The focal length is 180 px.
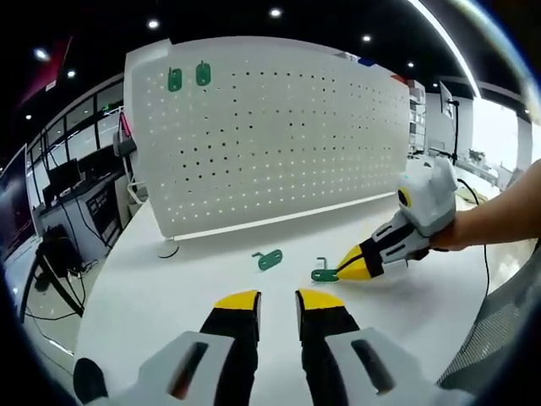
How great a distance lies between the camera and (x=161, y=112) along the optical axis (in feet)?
0.762

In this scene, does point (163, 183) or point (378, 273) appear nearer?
point (378, 273)

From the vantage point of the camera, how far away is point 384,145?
0.405 m

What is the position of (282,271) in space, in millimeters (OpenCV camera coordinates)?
(12, 99, 263)

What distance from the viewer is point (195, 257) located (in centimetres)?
29.5

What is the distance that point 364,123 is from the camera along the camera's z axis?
0.359 meters

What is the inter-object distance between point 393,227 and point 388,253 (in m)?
0.042

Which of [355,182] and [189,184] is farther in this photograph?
[355,182]

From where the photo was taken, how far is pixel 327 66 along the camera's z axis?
0.276 meters

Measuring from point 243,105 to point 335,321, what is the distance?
0.321 m

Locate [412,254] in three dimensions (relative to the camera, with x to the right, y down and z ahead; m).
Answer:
(0.162, 0.056, 0.160)

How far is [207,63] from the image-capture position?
0.217 metres

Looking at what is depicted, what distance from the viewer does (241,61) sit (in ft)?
0.766

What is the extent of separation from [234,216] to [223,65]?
0.976ft

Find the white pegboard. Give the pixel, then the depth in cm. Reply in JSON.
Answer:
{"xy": [270, 128], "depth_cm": 30.8}

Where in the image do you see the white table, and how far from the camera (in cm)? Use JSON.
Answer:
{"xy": [169, 288], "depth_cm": 22.6}

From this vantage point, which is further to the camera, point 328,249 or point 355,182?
point 355,182

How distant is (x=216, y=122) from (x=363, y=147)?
13.29 inches

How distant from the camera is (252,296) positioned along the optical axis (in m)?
0.097
